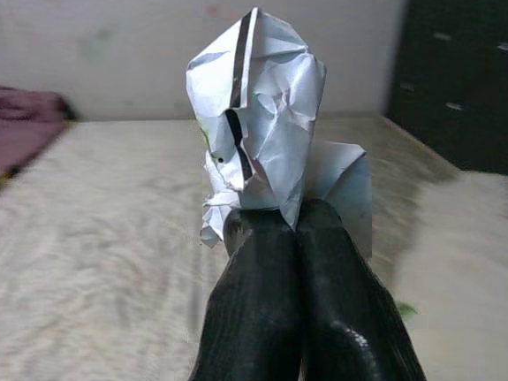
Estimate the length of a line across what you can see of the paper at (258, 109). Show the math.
Physical size ≈ 4.9 cm
Edges: (249, 12), (269, 209)
Apparent size = sqrt((269 - 249)^2 + (209 - 12)^2) = 198 px
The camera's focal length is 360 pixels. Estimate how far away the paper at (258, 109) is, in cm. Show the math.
Distance from the camera = focal length * physical size / apparent size = 360 * 4.9 / 198 = 8.9 cm
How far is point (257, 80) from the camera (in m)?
0.084
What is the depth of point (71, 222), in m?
0.811
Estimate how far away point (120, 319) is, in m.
0.585
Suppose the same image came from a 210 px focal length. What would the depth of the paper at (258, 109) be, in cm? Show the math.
Distance from the camera = focal length * physical size / apparent size = 210 * 4.9 / 198 = 5.2 cm
